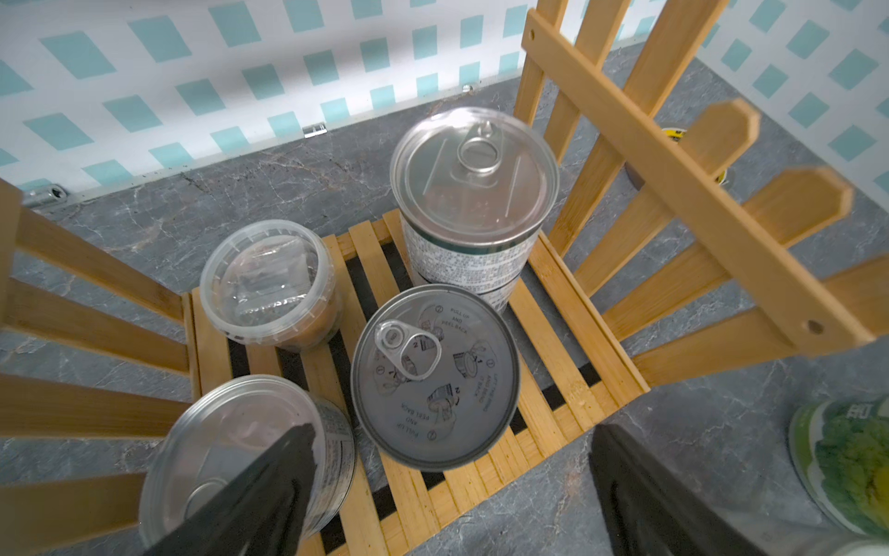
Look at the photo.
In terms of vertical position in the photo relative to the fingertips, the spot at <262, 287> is further up.
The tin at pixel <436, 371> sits 44 mm from the gripper's fingertips.
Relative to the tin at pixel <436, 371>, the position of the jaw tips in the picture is lower.
